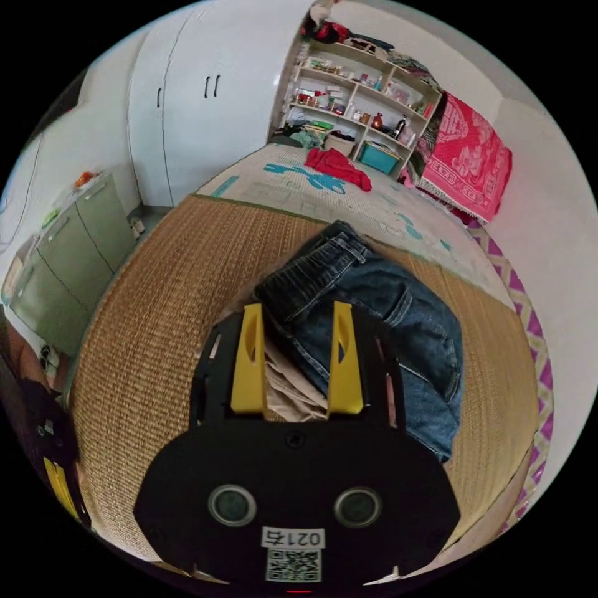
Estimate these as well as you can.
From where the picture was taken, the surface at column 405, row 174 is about 1645 mm away.
